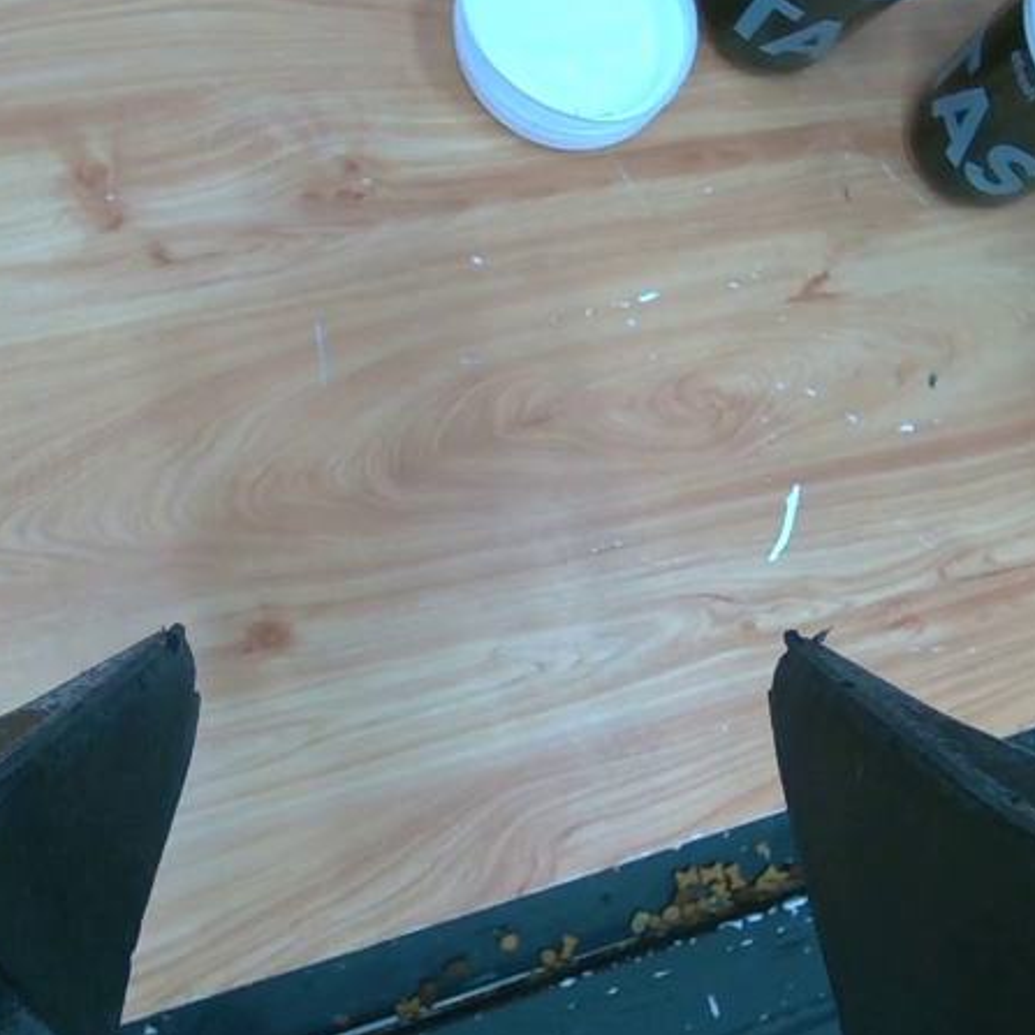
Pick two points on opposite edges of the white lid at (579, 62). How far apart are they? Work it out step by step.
Physical span ≈ 8.7 cm
Opposite edges: (461, 62), (691, 62)
Apparent span = 691 - 461 = 230 px
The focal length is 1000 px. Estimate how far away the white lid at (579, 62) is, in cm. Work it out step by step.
Distance from the camera = focal length · physical span / apparent span = 1000 · 8.7 / 230 = 37.8 cm
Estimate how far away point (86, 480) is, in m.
0.35
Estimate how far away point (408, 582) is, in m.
0.37
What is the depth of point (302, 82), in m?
0.38
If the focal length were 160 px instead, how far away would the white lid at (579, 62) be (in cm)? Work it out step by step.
Distance from the camera = focal length · physical span / apparent span = 160 · 8.7 / 230 = 6.1 cm
